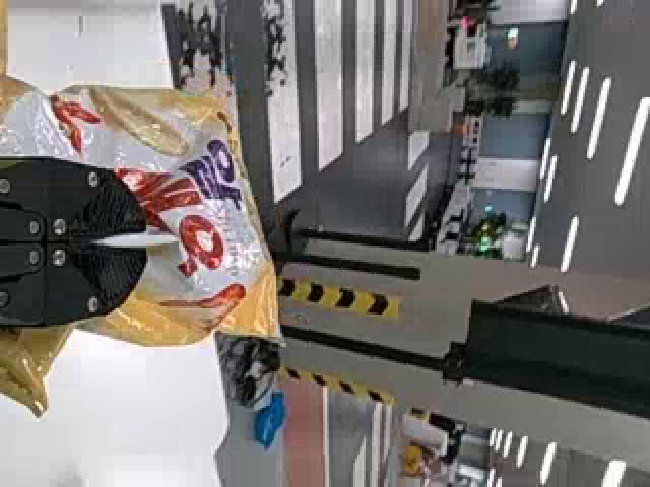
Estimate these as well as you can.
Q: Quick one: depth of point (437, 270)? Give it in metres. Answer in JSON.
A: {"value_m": 2.86}
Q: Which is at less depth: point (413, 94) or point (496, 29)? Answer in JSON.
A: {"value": "point (413, 94)"}
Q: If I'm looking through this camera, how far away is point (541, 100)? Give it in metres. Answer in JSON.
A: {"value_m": 13.20}
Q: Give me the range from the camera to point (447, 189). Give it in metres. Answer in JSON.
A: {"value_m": 12.93}
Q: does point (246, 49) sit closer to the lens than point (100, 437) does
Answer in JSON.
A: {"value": false}
